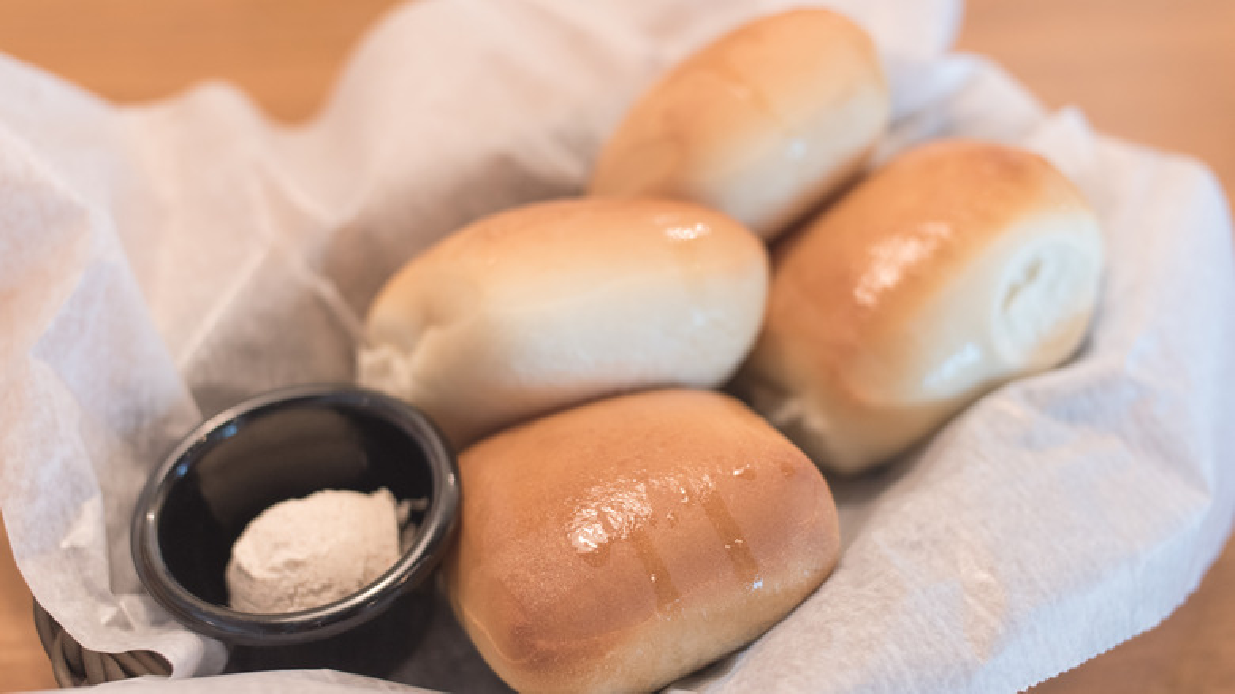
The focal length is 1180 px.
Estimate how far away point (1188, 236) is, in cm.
26.1
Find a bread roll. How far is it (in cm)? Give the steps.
Position in the image: (564, 311)
Endpoints: (361, 352), (767, 270)
Size in pixels = √((767 - 361)² + (352 - 270)²) = 414 px
Physical size ≈ 8.2 cm
Distance from the camera = focal length × physical size / size in pixels = 1180 × 8.2 / 414 = 23.4 cm
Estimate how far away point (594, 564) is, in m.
0.200
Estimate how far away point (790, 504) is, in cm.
20.9
